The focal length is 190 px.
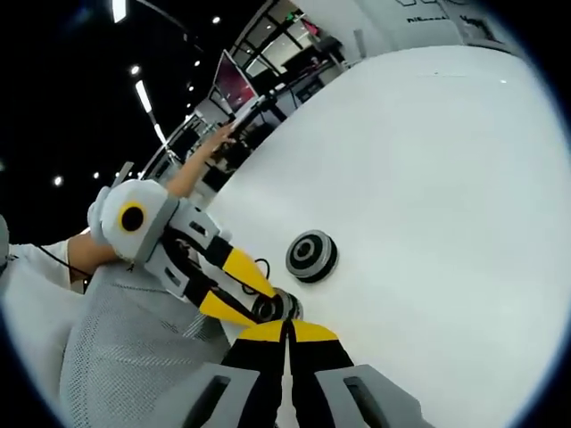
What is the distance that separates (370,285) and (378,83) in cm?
47.8

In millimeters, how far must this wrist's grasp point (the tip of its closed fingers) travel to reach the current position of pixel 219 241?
82

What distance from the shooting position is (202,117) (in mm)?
4045

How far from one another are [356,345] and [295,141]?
383mm

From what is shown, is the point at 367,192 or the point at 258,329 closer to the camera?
the point at 258,329

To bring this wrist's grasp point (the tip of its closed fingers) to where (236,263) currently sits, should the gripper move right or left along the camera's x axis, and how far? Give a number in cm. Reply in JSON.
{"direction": "left", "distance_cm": 4.4}

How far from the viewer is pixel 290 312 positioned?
0.130 m

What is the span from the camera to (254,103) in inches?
20.14

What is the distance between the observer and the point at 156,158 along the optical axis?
4044 millimetres

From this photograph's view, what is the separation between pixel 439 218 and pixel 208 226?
18.9 cm

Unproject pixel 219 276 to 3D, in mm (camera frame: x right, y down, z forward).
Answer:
(-99, 72, 252)

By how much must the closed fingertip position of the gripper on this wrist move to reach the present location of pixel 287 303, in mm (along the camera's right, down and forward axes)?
(-4, -4, 8)

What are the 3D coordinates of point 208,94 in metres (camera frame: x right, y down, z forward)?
(-2.184, -3.655, 3.888)

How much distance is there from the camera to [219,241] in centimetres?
14.9

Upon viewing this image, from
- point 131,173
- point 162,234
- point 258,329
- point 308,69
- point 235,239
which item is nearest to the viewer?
point 258,329

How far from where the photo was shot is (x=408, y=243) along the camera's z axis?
0.115 metres

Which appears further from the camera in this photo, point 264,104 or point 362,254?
point 264,104

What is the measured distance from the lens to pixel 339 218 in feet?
0.567

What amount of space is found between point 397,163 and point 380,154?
0.030 m

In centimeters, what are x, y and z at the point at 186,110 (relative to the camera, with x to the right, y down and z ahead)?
(-270.3, -313.4, 380.2)

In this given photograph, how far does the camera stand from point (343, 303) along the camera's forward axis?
0.122 meters

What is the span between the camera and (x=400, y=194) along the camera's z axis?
141mm

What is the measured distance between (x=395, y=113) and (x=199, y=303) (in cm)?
34.1

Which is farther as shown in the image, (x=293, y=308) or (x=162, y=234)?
(x=162, y=234)

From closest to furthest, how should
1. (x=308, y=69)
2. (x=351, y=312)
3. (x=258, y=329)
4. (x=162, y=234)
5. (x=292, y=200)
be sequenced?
(x=258, y=329) → (x=351, y=312) → (x=162, y=234) → (x=292, y=200) → (x=308, y=69)

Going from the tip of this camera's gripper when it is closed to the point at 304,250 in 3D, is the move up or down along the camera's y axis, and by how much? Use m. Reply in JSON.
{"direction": "up", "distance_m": 0.043}

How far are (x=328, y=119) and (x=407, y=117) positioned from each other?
0.187 m
